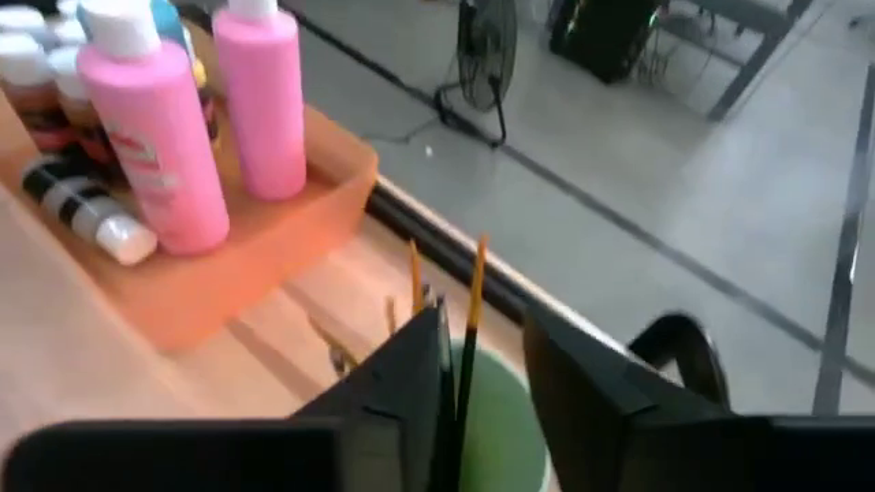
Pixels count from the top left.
The approach depth from the fingertips to the green cup at (499, 424) is about 5.2 centimeters.
Aiming the tool tip at the green cup at (499, 424) without moving forward requires 1.2 centimeters right and 8.0 centimeters down.
